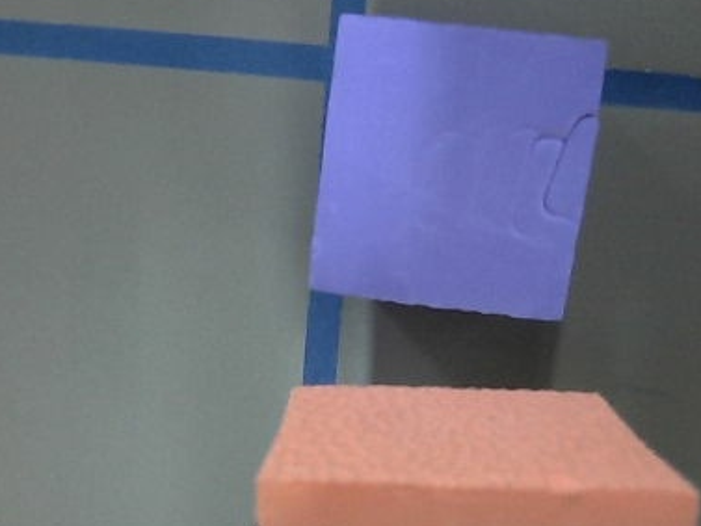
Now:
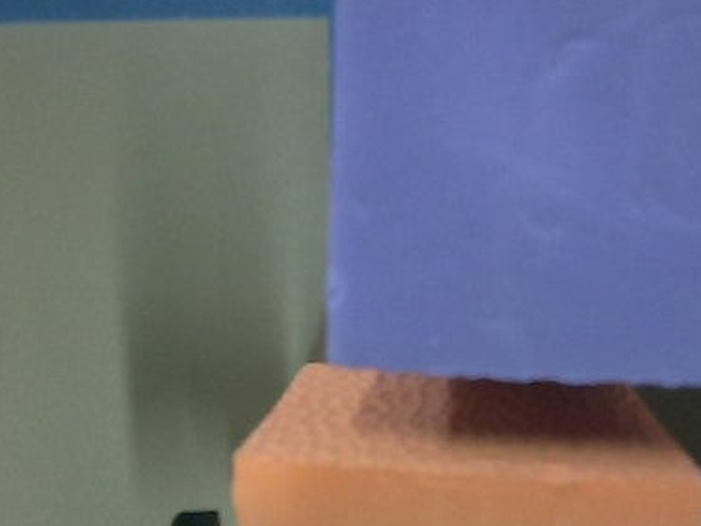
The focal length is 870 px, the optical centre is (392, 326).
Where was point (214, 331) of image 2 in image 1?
[236, 273]
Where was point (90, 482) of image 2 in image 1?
[145, 366]
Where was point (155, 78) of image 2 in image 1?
[212, 109]
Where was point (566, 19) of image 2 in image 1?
[443, 120]
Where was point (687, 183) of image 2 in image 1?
[499, 208]
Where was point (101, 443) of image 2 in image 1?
[155, 341]
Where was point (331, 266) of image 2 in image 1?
[315, 235]
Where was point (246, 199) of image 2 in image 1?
[264, 191]
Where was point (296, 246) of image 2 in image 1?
[294, 223]
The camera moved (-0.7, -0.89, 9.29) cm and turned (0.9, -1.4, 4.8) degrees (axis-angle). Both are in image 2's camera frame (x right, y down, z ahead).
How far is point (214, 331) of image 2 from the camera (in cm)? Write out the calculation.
Match in image 1: (236, 273)
Lens distortion: small
With the camera's turn undone = (236, 273) rotated by (-0.9, 1.4, -4.8) degrees = (255, 299)
Disparity in x = 255 − 214 = 41 px
Pixels from centre = 255 − 392 = -137 px
Depth = (focal length × move right − pixels from centre × move ahead) ÷ disparity = (870 × (-0.7) − (-137) × 9.29) ÷ 41 = (-609 − (-1272.73)) ÷ 41 = 663.73 ÷ 41 = 16.2 cm
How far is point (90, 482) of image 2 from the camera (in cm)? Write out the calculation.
Match in image 1: (145, 366)
Lens distortion: small
With the camera's turn undone = (145, 366) rotated by (-0.9, 1.4, -4.8) degrees = (172, 399)
Disparity in y = 399 − 482 = -83 px
Pixels from centre = 399 − 326 = 73 px
Depth = (focal length × move down − pixels from centre × move ahead) ÷ disparity = (870 × (-0.89) − 73 × 9.29) ÷ (-83) = (-774.3 − 678.17) ÷ (-83) = -1452.47 ÷ (-83) = 17.5 cm
